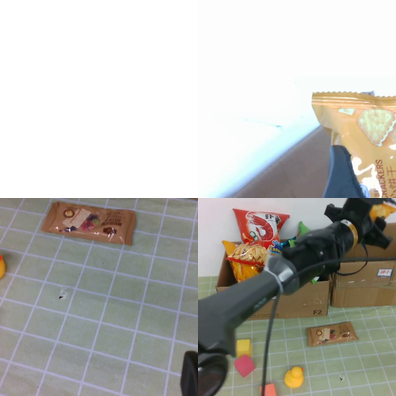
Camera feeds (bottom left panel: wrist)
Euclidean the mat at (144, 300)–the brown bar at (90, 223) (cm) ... 15
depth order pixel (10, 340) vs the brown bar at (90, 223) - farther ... brown bar at (90, 223)
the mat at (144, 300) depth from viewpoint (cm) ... 34
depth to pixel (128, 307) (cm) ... 34
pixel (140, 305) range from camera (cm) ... 34
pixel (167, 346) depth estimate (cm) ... 31
